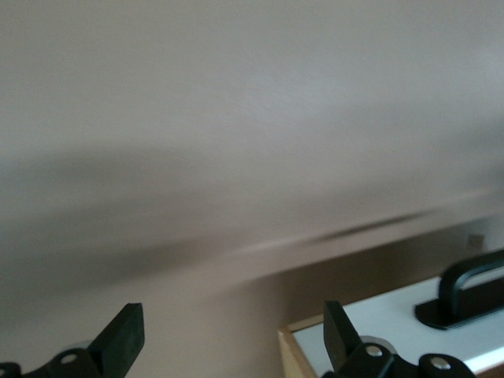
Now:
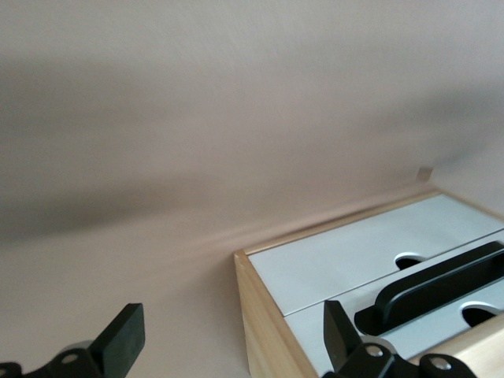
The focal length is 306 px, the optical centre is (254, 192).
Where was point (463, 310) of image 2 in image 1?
out of view
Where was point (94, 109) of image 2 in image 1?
[145, 199]
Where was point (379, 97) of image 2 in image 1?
[413, 169]
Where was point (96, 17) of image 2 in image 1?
[151, 126]
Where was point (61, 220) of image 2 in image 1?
[110, 301]
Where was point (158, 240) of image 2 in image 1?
[199, 320]
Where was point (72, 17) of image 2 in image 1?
[132, 128]
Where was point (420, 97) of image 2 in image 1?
[456, 166]
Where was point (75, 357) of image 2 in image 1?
on the gripper
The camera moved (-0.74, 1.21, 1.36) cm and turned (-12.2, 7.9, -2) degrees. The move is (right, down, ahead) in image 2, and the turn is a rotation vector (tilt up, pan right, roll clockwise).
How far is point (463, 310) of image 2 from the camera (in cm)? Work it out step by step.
In image 1: out of view, so can't triangulate
Estimated depth ≈ 29.3 cm
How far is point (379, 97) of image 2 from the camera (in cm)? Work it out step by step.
In image 1: (413, 169)
Lens distortion: small
With the camera's turn undone = (413, 169) rotated by (12.2, -7.9, 2) degrees = (369, 110)
Disparity in y = 110 − 97 = 13 px
Pixels from centre = 110 − 192 = -82 px
Depth = (focal length × move down − pixels from centre × move ahead) / disparity = (306 × 1.21 − (-82) × 1.36) / 13 = (370.26 − (-111.52)) / 13 = 481.78 / 13 = 37.1 cm
